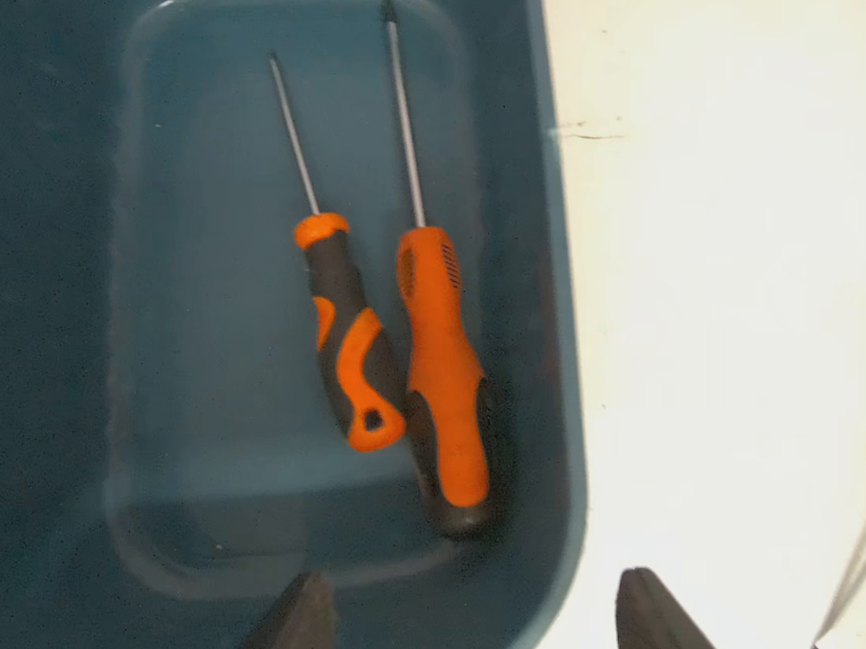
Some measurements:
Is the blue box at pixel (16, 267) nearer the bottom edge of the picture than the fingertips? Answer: No.
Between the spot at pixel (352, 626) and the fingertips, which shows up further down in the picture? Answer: The spot at pixel (352, 626).
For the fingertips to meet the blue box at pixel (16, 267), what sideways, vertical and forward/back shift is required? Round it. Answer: Left 13 centimeters; up 2 centimeters; forward 8 centimeters.
